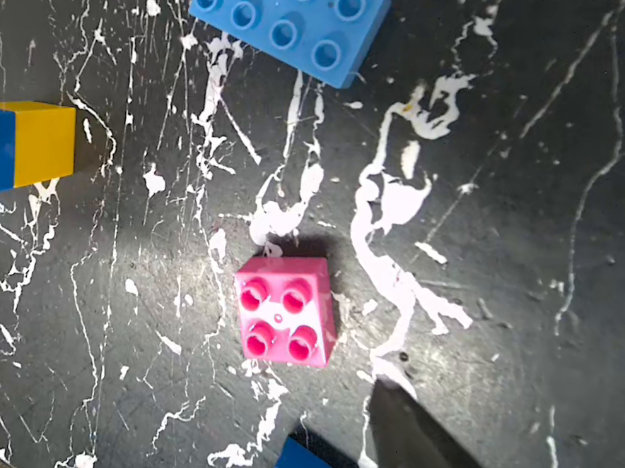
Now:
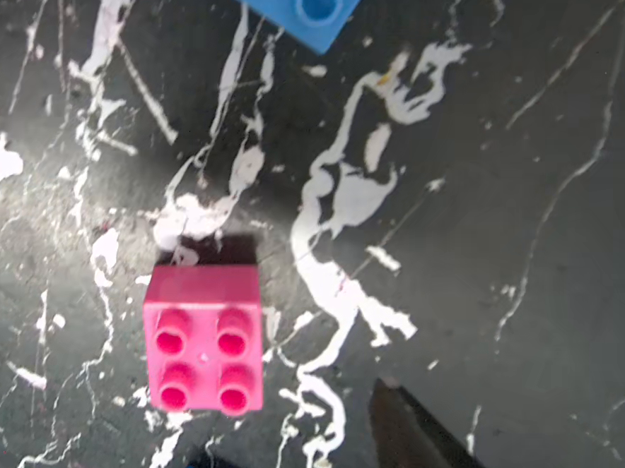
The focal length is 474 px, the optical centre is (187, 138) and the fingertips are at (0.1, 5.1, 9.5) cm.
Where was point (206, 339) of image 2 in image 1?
[277, 300]
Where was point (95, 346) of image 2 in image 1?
[213, 321]
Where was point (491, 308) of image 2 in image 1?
[542, 302]
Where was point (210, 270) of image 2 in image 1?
[290, 259]
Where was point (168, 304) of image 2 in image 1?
[251, 274]
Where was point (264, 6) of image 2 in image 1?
[295, 62]
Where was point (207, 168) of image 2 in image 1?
[283, 181]
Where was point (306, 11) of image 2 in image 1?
[318, 62]
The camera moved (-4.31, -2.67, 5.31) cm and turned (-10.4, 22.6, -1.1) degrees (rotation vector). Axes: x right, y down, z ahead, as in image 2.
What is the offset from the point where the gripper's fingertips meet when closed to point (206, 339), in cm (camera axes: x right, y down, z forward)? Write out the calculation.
In image 1: (277, 300)
Lens distortion: small
Without the rotation = (277, 300) rotated by (10.4, -22.6, 1.1) degrees = (85, 208)
Parallax in y = 208 - 339 = -131 px
Pixels from centre = 208 - 138 = 70 px
Depth = (focal length * move down - pixels from centre * move ahead) / parallax = (474 * (-2.67) - 70 * 5.31) / (-131) = (-1265.58 - 371.7) / (-131) = -1637.28 / (-131) = 12.5 cm
Right of the camera ≈ 0.5 cm
Down from the camera ≈ 5.0 cm
From the fingertips = (right, down, depth) - fingertips = (0.5, 5.0, 12.5) - (0.1, 5.1, 9.5) = (0.4, -0.1, 3.0) cm
Between the fingers? no
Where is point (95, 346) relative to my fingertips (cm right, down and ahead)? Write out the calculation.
In image 1: (213, 321)
Lens distortion: small
Without the rotation = (213, 321) rotated by (10.4, -22.6, 1.1) degrees = (20, 233)
Parallax in y = 233 - 346 = -113 px
Pixels from centre = 233 - 138 = 95 px
Depth = (focal length * move down - pixels from centre * move ahead) / parallax = (474 * (-2.67) - 95 * 5.31) / (-113) = (-1265.58 - 504.45) / (-113) = -1770.03 / (-113) = 15.7 cm
Right of the camera ≈ -3.1 cm
Down from the camera ≈ 6.4 cm
From the fingertips = (right, down, depth) - fingertips = (-3.1, 6.4, 15.7) - (0.1, 5.1, 9.5) = (-3.2, 1.3, 6.2) cm
Between the fingers? no
